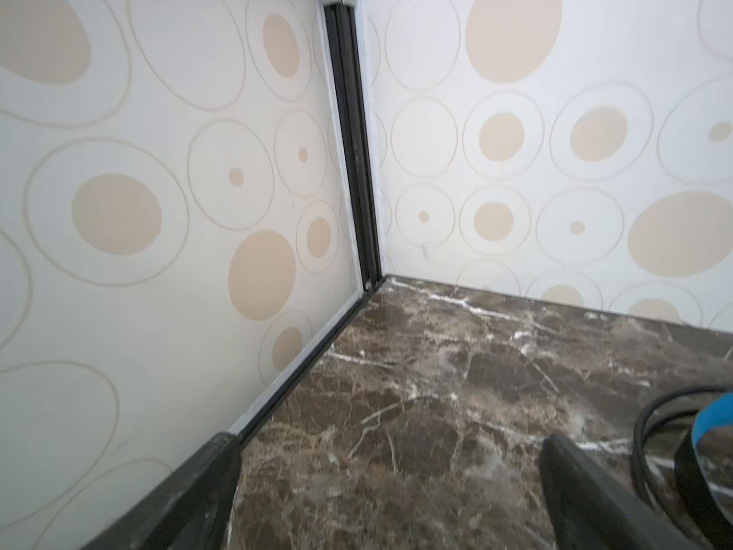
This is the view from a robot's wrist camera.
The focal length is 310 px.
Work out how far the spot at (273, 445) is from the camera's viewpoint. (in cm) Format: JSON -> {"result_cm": 30.4}
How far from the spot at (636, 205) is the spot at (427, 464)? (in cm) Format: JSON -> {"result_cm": 38.2}
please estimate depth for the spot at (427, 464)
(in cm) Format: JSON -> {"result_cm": 26.7}
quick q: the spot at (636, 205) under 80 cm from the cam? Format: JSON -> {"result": true}
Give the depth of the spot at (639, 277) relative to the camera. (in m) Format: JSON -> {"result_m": 0.390}
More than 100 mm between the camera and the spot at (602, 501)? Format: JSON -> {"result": false}
